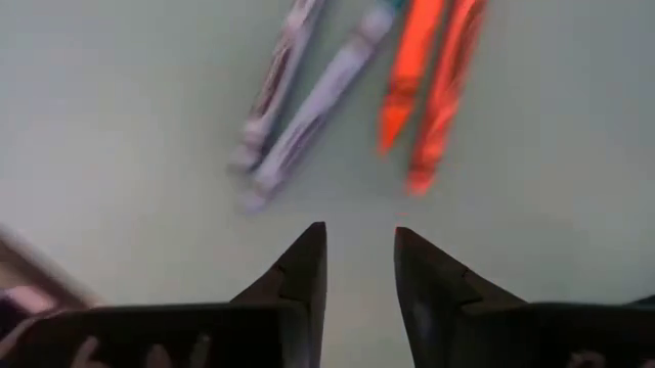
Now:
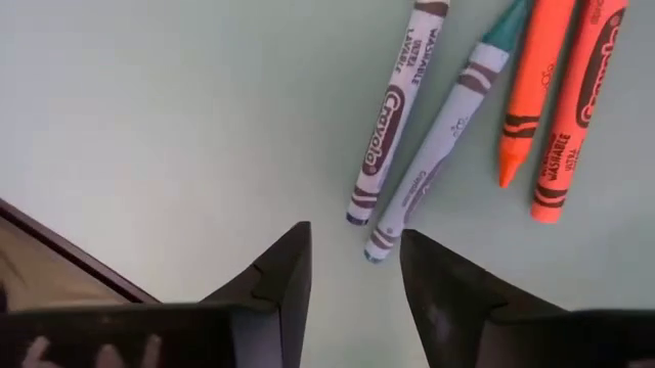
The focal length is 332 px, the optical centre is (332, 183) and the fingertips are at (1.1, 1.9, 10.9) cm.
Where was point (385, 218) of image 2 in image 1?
[267, 167]
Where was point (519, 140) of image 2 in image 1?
[400, 103]
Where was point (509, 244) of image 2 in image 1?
[389, 212]
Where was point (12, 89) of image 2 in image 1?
out of view
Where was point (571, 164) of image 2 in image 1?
[444, 133]
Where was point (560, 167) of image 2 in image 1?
[435, 135]
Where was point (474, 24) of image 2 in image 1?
out of view
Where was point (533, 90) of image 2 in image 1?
[415, 51]
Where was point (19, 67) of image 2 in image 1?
out of view
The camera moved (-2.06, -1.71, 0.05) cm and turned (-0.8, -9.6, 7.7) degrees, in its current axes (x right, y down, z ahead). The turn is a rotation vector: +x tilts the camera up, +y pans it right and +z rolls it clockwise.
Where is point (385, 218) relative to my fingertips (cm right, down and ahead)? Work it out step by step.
In image 1: (267, 167)
Lens distortion: small
Corrected for the turn = (267, 167) rotated by (0.8, 9.6, -7.7) degrees = (321, 168)
Shift in x = 321 - 385 = -64 px
Pixels from centre = 321 - 332 = -11 px
Depth = (focal length * move right - pixels from centre * move ahead) / shift = (332 * (-2.06) - (-11) * 0.05) / (-64) = (-683.92 - (-0.55)) / (-64) = -683.37 / (-64) = 10.7 cm
Right of the camera = (x - centre x) * depth / focal length = (385 - 332) * 10.7 / 332 = 1.7 cm
Down from the camera = (y - centre y) * depth / focal length = (218 - 183) * 10.7 / 332 = 1.1 cm
From the fingertips = (right, down, depth) - fingertips = (1.7, 1.1, 10.7) - (1.1, 1.9, 10.9) = (0.6, -0.8, -0.2) cm
If I closed now, would that point be between the fingertips? yes
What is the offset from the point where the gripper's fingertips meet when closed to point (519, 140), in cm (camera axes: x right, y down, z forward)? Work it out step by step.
In image 1: (400, 103)
Lens distortion: small
Corrected for the turn = (400, 103) rotated by (0.8, 9.6, -7.7) degrees = (448, 81)
Shift in x = 448 - 519 = -71 px
Pixels from centre = 448 - 332 = 116 px
Depth = (focal length * move right - pixels from centre * move ahead) / shift = (332 * (-2.06) - 116 * 0.05) / (-71) = (-683.92 - 5.8) / (-71) = -689.72 / (-71) = 9.7 cm
Right of the camera = (x - centre x) * depth / focal length = (519 - 332) * 9.7 / 332 = 5.5 cm
Down from the camera = (y - centre y) * depth / focal length = (140 - 183) * 9.7 / 332 = -1.3 cm
From the fingertips = (right, down, depth) - fingertips = (5.5, -1.3, 9.7) - (1.1, 1.9, 10.9) = (4.4, -3.2, -1.2) cm
If I closed now, would that point be between the fingertips? no
